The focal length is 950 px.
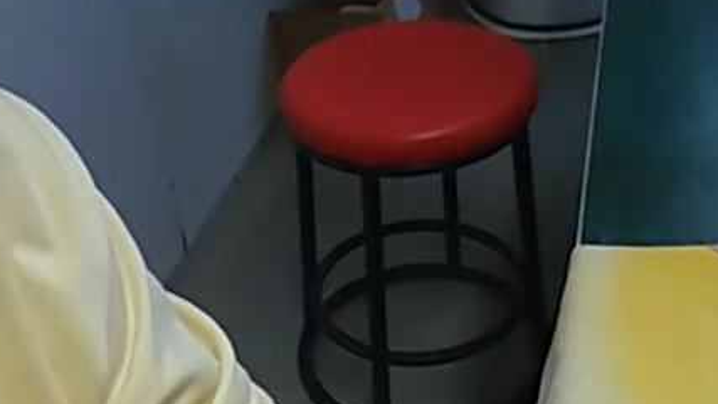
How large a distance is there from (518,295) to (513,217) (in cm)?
15.8

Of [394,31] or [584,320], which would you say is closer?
[584,320]

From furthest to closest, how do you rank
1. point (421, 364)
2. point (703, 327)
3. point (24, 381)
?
point (421, 364) > point (703, 327) > point (24, 381)

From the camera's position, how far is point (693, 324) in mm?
373

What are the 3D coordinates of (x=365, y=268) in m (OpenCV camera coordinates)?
(0.010, 0.096, 1.377)

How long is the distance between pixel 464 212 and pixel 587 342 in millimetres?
1196

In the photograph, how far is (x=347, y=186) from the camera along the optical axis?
1391 millimetres

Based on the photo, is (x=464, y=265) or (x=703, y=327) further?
(x=464, y=265)

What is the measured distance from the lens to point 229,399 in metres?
0.343

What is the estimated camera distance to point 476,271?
162.1 cm

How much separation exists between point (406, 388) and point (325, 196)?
0.314 meters

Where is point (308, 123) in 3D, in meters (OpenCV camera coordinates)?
(-0.063, -0.097, 1.186)

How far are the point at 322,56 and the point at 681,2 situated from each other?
2.064 ft

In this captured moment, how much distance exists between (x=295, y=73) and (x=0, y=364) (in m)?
1.086

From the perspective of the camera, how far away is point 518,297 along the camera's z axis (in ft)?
5.155

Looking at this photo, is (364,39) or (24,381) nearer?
(24,381)

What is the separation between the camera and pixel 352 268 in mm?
1400

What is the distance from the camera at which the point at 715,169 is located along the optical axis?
0.467m

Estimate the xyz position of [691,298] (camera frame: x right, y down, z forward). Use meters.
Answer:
(0.136, 0.039, 0.384)

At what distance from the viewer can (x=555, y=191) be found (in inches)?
53.95

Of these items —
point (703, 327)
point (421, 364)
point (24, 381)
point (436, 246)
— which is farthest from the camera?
point (436, 246)

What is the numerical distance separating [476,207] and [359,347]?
33.8 cm

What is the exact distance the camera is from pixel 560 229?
1.409m
